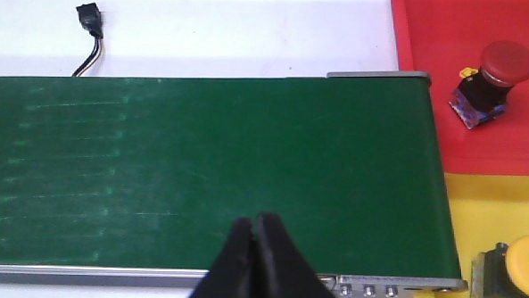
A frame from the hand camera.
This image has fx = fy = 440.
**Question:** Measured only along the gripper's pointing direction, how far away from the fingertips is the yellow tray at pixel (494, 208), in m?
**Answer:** 0.216

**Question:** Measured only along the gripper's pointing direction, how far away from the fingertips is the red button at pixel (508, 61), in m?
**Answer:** 0.233

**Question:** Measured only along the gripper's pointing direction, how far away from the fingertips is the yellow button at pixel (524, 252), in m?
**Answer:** 0.129

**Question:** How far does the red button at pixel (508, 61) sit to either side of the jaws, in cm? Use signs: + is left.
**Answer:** -18.7

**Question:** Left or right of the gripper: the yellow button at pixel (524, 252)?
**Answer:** right

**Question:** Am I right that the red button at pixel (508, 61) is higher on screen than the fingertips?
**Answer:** yes

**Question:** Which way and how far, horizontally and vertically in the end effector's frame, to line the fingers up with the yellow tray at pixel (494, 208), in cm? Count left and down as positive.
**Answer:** [-19.0, 11.3]

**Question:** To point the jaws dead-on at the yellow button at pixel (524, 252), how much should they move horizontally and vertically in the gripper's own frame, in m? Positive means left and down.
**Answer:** [-0.161, 0.093]

